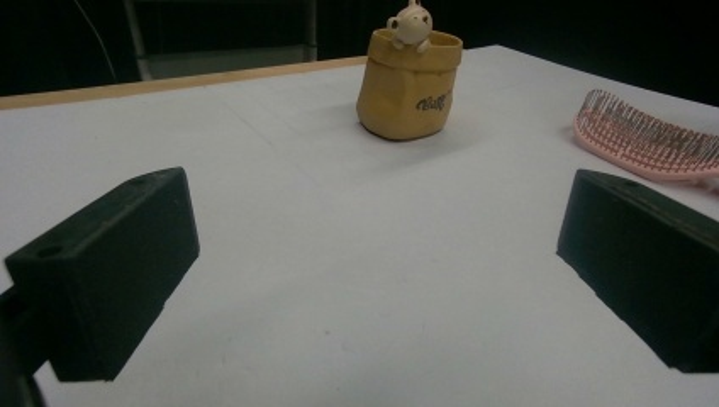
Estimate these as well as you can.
<question>Tell me how far it is between pixel column 104, row 262 and the brush at column 648, row 134. Give it in meters. Reply in plain English.</question>
<answer>Just about 0.403 m.</answer>
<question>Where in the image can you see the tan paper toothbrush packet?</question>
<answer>I can't answer that: there isn't a tan paper toothbrush packet in the photo.</answer>
<question>Give a pixel on the pot, and its distance along the optical axis in meters.</question>
<answer>column 409, row 83, 0.288 m</answer>
<question>How far away does pixel column 543, row 170 sit from the point where this was shot in meters? Reply in plain English.</question>
<answer>0.297 m or so.</answer>
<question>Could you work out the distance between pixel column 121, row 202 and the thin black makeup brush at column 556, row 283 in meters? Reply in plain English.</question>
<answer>I don't see the thin black makeup brush anywhere in the frame.</answer>
